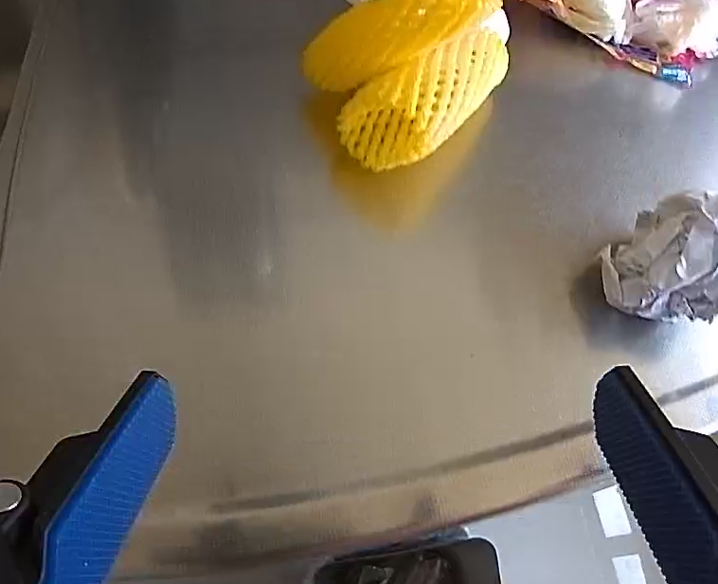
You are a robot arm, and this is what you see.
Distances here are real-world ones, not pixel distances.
Could you work out the distance between point <549, 19> and point <637, 297>?
20.4 cm
Could you work out the distance between point <508, 560> and point <260, 42>?
90.8 cm
Could you work out the distance between point <505, 220> and point <168, 506>?
17.6 cm
